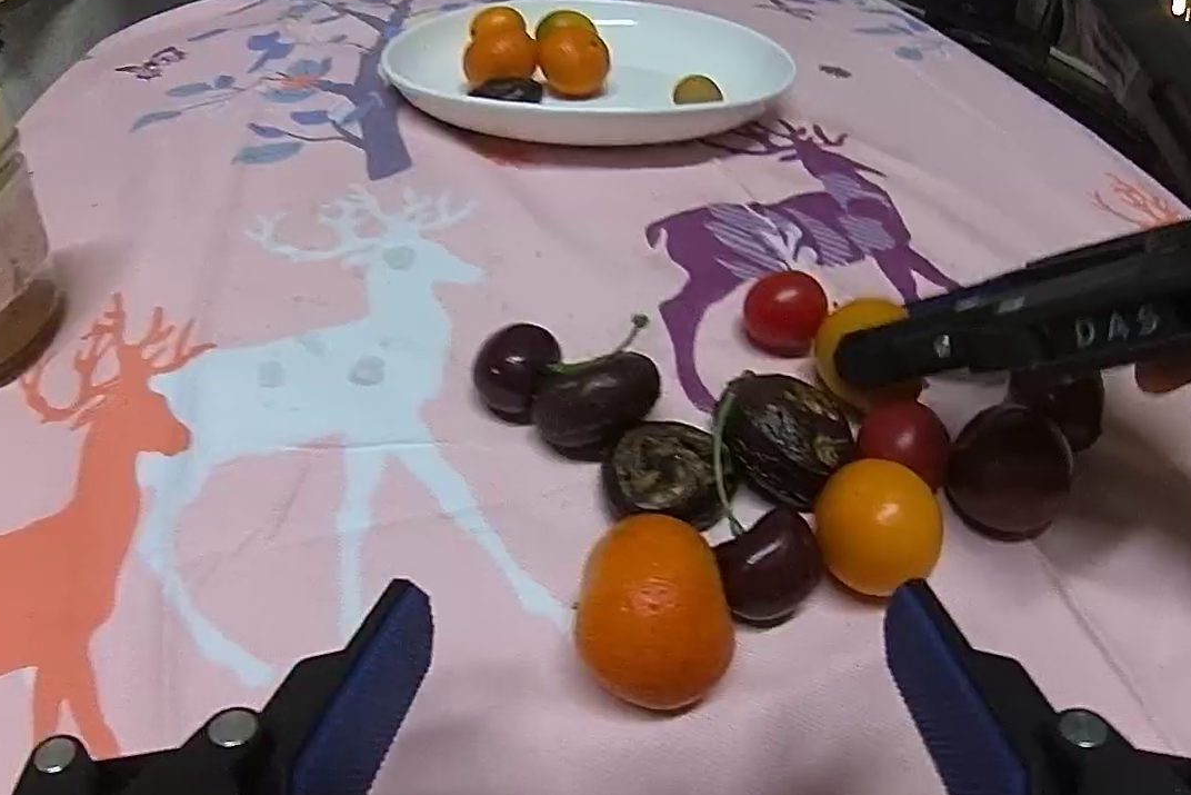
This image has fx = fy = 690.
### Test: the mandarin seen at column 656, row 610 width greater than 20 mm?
Yes

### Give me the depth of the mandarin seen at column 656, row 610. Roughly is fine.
Approximately 0.13 m

